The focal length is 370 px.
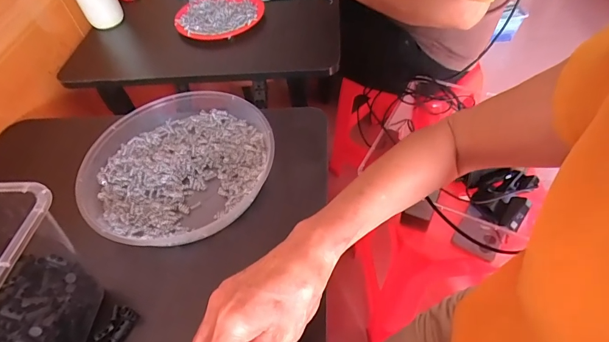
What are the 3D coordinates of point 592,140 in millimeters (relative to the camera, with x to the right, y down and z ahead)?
(178, -19, 228)

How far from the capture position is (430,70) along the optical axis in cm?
86.1

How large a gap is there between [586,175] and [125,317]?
15.47 inches

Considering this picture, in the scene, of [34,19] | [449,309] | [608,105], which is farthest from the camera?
[34,19]

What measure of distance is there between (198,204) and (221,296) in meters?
0.199

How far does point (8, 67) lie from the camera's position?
23.29 inches

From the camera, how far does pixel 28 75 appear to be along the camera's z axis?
61.4 centimetres

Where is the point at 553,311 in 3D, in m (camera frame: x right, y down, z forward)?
(0.172, 0.097, 0.255)

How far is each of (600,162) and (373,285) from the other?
74.7 centimetres

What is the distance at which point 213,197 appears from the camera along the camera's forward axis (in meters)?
0.445

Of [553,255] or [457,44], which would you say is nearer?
[553,255]

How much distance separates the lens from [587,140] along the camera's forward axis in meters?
0.231

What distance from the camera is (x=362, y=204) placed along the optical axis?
304 millimetres

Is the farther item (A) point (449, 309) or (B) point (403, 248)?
(B) point (403, 248)

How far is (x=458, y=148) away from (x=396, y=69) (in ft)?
1.760

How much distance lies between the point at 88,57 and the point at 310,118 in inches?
21.81

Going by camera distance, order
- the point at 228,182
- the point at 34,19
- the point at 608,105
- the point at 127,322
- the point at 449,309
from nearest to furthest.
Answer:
the point at 608,105 → the point at 127,322 → the point at 228,182 → the point at 449,309 → the point at 34,19

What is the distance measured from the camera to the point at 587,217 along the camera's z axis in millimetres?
230

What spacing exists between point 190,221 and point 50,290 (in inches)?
5.66

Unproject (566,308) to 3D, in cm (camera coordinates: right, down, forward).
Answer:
(17.2, 9.0, 24.2)

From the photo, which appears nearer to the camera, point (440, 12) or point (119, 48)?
point (440, 12)

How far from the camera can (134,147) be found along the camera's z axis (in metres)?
0.500

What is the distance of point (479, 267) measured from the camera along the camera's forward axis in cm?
67.9
